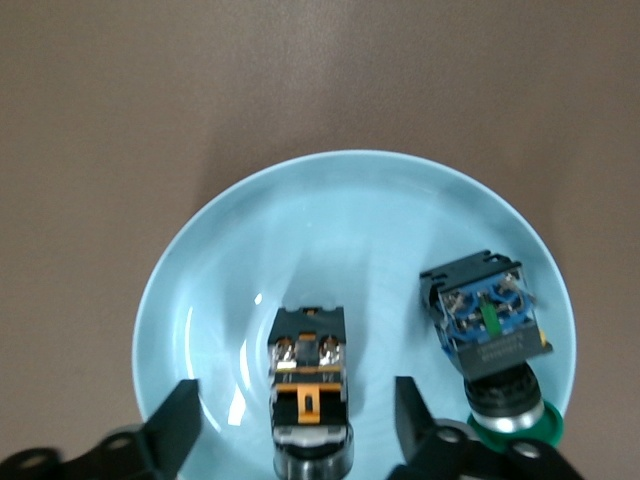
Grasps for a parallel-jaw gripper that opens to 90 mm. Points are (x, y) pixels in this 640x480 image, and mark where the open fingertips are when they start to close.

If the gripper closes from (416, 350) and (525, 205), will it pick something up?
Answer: Yes

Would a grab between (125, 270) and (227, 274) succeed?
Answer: Yes

